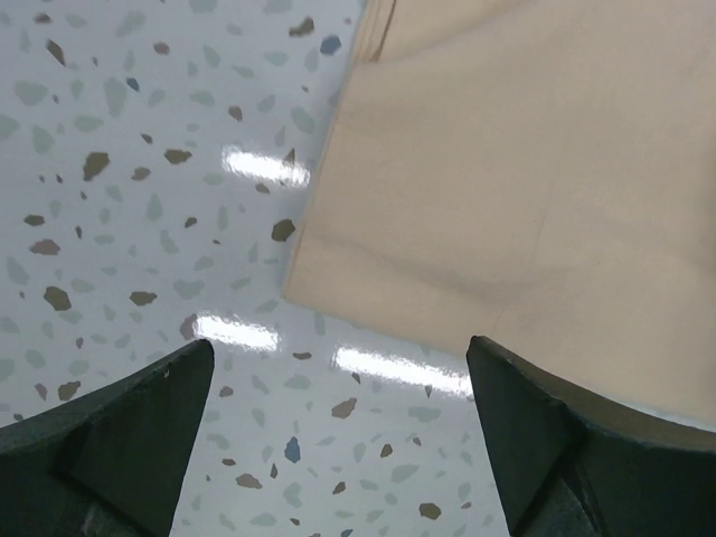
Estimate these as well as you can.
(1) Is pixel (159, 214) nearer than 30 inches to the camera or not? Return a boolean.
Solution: true
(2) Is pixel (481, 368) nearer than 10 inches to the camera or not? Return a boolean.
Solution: true
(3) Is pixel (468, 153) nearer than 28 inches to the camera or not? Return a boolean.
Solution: true
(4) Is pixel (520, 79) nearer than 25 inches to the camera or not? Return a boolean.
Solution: true
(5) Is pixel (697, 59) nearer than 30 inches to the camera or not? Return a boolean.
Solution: true
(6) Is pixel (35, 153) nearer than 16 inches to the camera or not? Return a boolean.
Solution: true
